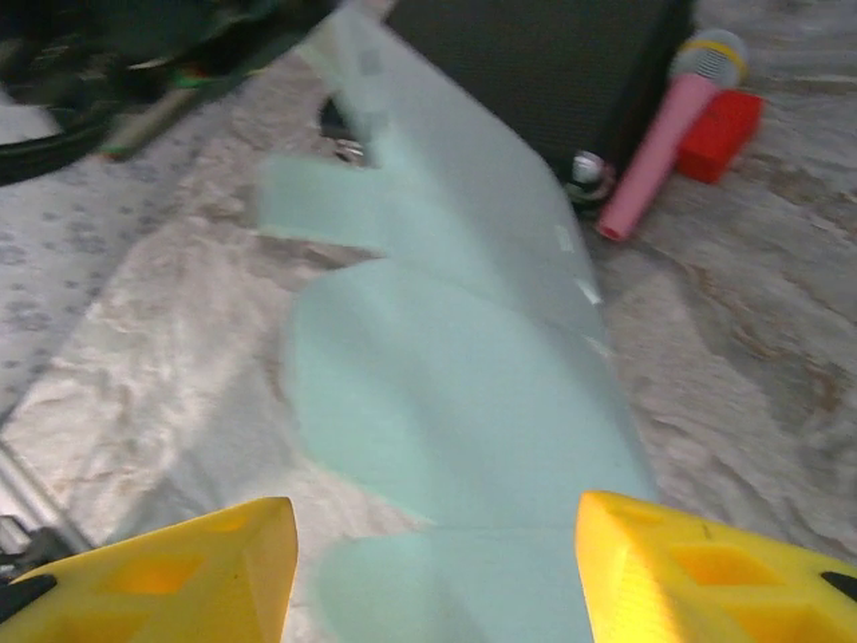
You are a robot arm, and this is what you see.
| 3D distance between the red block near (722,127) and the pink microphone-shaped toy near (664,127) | 4 centimeters |
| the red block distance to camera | 37 centimeters |
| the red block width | 4 centimeters |
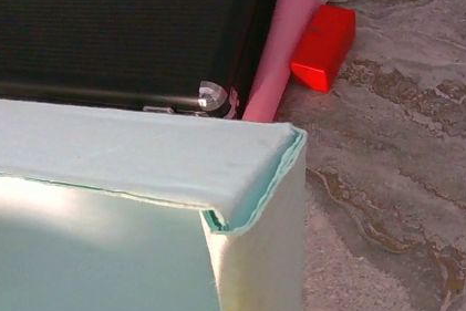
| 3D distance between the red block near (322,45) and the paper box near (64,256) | 26 centimeters |
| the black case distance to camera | 36 centimeters |
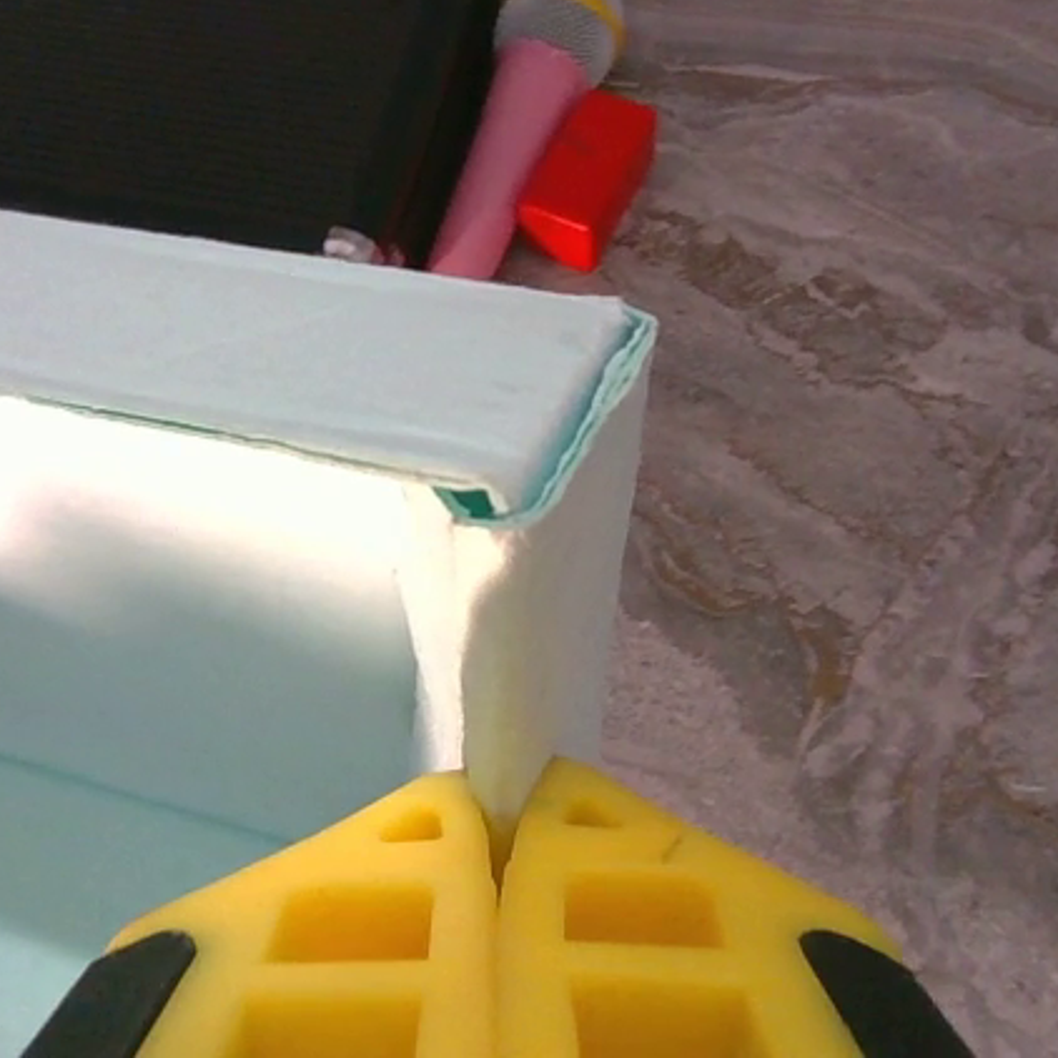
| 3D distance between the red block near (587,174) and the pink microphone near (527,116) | 3 centimeters |
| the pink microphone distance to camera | 37 centimeters |
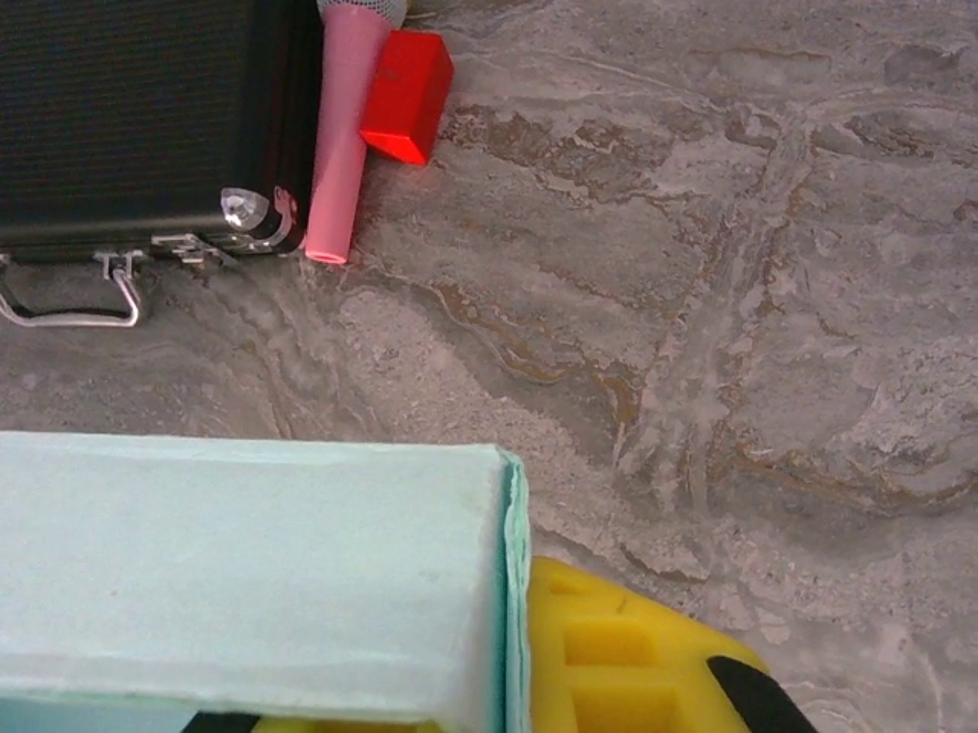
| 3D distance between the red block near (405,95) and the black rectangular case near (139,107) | 13 centimeters |
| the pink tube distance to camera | 31 centimeters |
